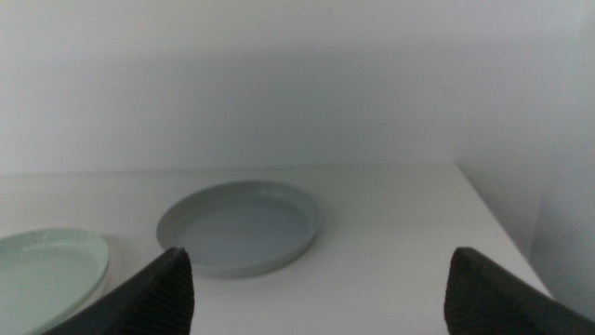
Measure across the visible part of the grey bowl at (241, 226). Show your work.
True span ≈ 18.4 cm
Edge pixels: (156, 229), (320, 229)
Span in pixels = 320 - 156 = 164 px
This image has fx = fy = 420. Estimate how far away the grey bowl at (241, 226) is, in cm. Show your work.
Distance from the camera = focal length × true span / span in pixels = 420 × 18.4 / 164 = 47.1 cm
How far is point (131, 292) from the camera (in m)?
0.09
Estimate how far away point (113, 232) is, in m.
0.51
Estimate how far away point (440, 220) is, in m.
0.51
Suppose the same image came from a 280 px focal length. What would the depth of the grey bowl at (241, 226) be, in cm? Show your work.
Distance from the camera = focal length × true span / span in pixels = 280 × 18.4 / 164 = 31.4 cm
